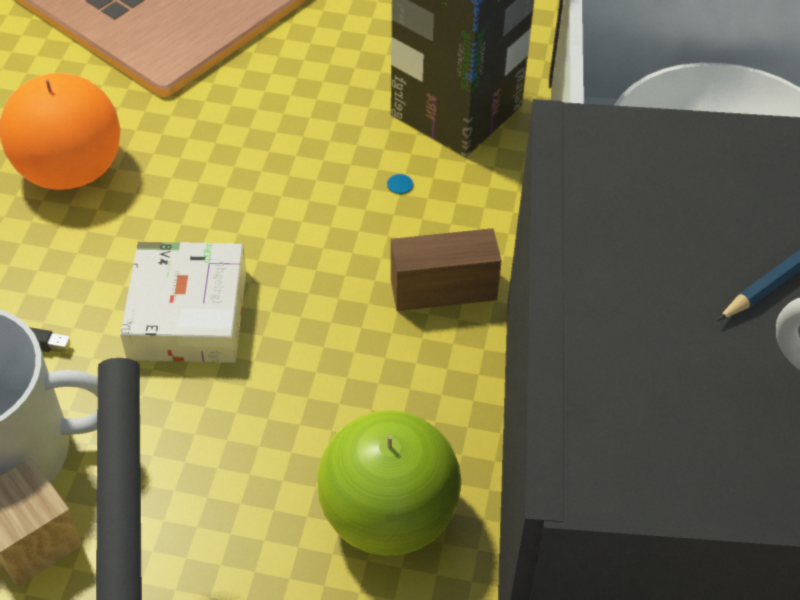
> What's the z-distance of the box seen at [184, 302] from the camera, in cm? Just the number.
84.6
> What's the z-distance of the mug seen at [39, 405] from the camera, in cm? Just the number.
74.9
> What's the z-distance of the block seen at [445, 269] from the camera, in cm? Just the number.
85.4
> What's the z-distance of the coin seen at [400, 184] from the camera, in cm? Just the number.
95.1
